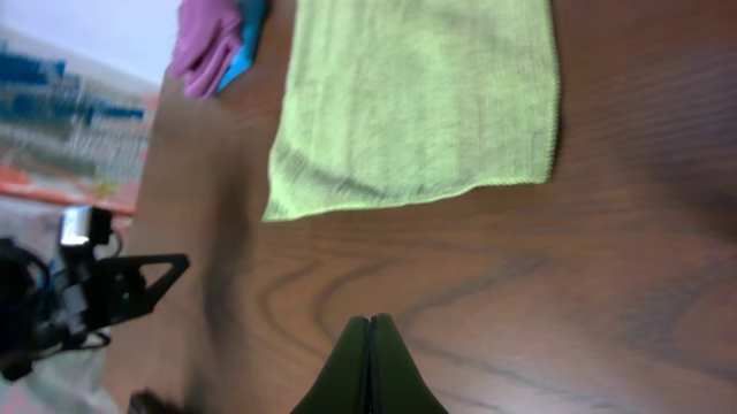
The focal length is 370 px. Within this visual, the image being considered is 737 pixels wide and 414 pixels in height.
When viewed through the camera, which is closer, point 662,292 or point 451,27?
point 662,292

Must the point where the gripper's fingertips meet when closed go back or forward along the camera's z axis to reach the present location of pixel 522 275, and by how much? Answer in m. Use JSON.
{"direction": "forward", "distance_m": 0.107}

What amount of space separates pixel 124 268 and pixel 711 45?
1.556 feet

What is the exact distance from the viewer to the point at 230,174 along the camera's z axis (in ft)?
1.717

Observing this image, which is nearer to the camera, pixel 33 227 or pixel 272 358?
pixel 272 358

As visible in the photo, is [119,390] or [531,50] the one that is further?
[119,390]

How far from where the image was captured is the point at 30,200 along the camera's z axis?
98.8 centimetres

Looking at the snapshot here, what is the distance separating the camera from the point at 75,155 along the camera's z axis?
3.485ft

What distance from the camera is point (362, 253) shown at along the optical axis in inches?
11.69

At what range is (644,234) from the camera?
0.166 meters

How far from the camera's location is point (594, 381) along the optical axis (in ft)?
0.552

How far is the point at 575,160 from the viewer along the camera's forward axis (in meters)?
0.193

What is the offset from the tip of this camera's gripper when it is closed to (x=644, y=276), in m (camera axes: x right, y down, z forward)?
(0.123, -0.003, 0.068)

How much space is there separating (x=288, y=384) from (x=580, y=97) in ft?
1.034

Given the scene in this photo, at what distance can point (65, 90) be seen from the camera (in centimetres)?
106.0

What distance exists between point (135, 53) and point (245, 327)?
1.032m

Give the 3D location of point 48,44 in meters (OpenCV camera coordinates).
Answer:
(-0.889, -0.453, 1.041)

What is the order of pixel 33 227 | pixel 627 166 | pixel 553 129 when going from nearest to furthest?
pixel 627 166 → pixel 553 129 → pixel 33 227

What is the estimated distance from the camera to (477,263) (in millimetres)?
223

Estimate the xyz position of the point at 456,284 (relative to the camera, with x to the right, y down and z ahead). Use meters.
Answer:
(0.056, 0.049, 0.230)

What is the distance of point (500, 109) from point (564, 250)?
9.2cm

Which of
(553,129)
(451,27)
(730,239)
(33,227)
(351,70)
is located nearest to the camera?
(730,239)

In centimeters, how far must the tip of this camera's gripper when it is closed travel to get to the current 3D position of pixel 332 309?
22.2

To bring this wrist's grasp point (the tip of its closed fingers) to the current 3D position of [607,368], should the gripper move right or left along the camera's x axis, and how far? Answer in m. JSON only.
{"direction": "right", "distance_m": 0.109}

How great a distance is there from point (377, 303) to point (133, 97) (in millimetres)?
1222

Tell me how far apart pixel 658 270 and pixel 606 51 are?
11.4 centimetres

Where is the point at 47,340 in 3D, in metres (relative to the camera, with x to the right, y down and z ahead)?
(-0.314, 0.135, 0.366)
